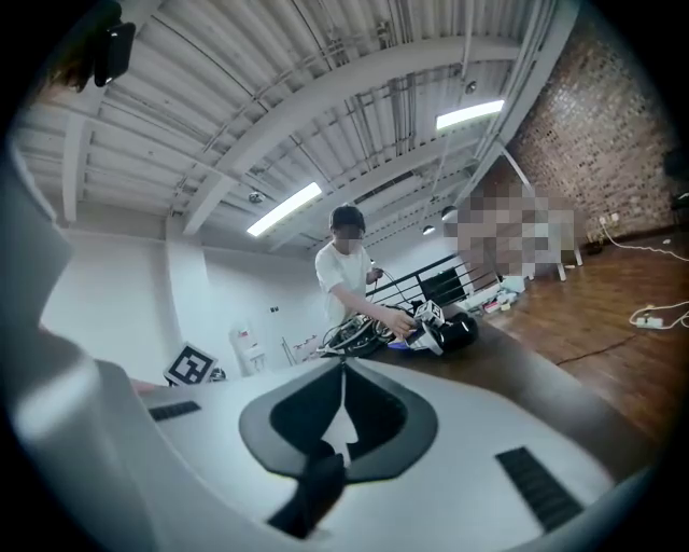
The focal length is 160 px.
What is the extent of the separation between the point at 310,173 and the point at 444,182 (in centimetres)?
376.6

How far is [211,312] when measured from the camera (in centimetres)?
178.6

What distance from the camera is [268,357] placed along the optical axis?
100.82 inches

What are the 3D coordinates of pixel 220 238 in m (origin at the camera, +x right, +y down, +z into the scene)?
(-2.258, -0.638, 2.509)

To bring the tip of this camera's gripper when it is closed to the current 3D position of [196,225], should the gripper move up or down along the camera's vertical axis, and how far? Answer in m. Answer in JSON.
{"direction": "up", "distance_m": 0.704}

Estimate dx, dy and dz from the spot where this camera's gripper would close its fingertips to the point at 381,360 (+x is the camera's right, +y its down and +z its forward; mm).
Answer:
(158, 293, 483)

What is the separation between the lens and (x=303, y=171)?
87.07 inches

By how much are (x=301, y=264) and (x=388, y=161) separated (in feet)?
11.56

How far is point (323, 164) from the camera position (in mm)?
2228

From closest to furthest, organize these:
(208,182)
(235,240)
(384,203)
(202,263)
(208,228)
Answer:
1. (208,182)
2. (202,263)
3. (208,228)
4. (235,240)
5. (384,203)

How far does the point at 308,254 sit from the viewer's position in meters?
5.35

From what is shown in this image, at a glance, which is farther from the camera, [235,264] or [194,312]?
[235,264]

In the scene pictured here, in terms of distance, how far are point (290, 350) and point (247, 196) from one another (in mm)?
2968

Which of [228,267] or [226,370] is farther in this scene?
[228,267]

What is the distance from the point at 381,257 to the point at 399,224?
1341 mm

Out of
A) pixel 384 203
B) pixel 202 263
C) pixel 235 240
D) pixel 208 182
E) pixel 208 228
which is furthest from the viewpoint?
pixel 384 203

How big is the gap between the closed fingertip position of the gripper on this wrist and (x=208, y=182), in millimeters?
2386

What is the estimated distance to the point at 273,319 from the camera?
10.027 feet

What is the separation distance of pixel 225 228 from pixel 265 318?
1.88m

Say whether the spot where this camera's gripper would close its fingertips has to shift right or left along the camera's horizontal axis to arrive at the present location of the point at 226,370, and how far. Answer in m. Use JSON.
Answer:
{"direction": "left", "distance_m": 1.507}

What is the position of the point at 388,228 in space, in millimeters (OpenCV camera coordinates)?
(1601, -1641, 5587)

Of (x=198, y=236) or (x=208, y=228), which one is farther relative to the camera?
(x=208, y=228)

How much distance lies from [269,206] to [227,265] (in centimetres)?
131.7

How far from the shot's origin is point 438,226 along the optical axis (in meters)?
5.09

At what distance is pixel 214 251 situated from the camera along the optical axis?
7.861ft

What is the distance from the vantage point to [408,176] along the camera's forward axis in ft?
9.34

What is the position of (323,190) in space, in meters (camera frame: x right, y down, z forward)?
(-0.381, -1.582, 2.859)
